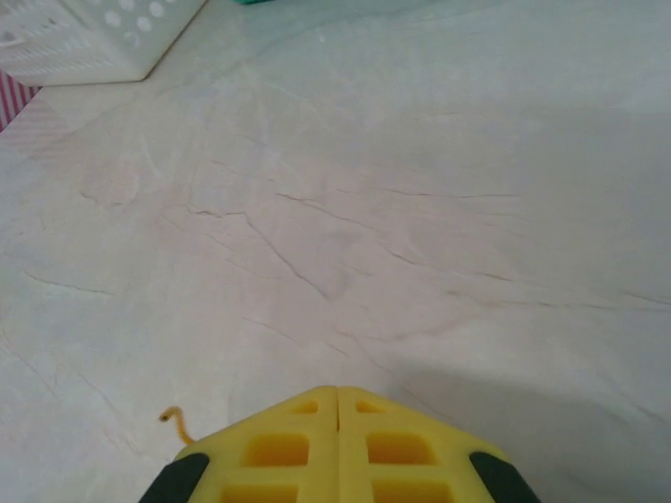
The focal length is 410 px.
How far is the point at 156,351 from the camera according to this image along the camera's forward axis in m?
0.151

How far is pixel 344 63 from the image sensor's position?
0.614 feet

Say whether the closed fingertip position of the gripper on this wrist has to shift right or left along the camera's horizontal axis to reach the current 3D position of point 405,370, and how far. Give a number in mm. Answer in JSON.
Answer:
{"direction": "right", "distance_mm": 18}

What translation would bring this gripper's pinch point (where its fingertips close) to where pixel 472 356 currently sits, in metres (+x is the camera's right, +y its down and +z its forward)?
(0.033, -0.010, 0.008)

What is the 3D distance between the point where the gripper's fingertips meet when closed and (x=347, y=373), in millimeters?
21

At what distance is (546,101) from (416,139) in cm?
4.2

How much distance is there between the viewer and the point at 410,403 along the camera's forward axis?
0.102m

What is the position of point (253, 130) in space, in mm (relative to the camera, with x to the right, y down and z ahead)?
(-37, -58, 194)

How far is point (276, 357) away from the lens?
0.126 meters

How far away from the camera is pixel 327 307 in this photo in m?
0.127

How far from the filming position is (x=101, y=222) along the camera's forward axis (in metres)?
0.216

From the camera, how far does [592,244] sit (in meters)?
0.101

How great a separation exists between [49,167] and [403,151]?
26.7cm

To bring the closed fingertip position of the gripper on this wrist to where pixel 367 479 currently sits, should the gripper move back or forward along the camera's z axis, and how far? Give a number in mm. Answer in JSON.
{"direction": "back", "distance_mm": 36}

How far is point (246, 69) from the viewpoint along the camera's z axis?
22.6 cm

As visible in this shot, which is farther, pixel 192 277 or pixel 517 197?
pixel 192 277

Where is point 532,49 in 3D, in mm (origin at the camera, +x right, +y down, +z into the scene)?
(70, -70, 141)

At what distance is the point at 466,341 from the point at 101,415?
0.426 ft

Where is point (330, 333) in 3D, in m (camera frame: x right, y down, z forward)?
(0.000, 0.024, 0.122)

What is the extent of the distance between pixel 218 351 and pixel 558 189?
0.376ft

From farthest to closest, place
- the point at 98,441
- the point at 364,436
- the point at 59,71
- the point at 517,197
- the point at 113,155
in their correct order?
the point at 59,71 > the point at 113,155 > the point at 98,441 > the point at 517,197 > the point at 364,436

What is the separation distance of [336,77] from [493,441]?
15.7 centimetres

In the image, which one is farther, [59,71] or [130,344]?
[59,71]

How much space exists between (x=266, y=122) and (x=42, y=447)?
16.0cm

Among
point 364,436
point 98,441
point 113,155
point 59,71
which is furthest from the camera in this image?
point 59,71

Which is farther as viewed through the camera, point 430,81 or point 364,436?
point 430,81

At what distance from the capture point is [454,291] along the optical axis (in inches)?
4.37
